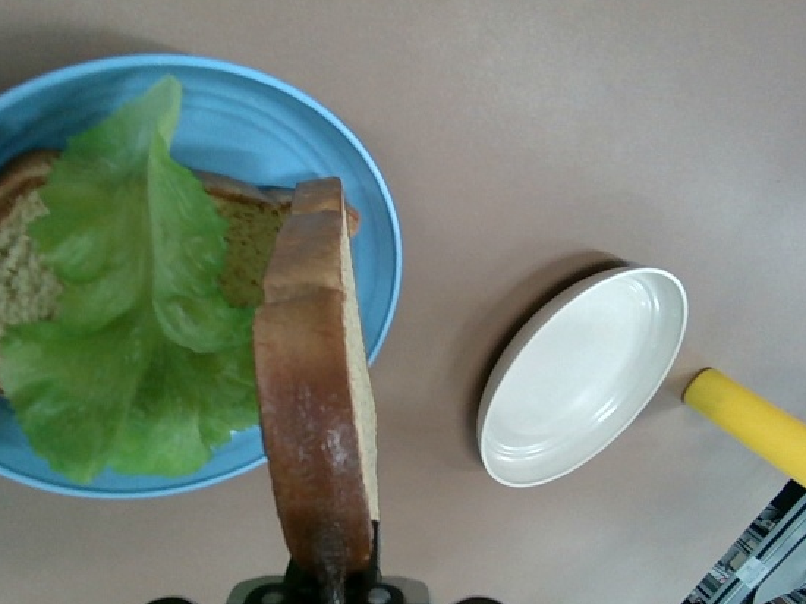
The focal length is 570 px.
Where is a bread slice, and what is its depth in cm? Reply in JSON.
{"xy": [312, 371], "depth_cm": 10.7}
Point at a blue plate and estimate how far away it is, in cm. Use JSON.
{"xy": [249, 129], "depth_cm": 22.5}
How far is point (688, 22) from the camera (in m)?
0.316
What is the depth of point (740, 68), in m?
0.358
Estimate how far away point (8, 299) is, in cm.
20.1
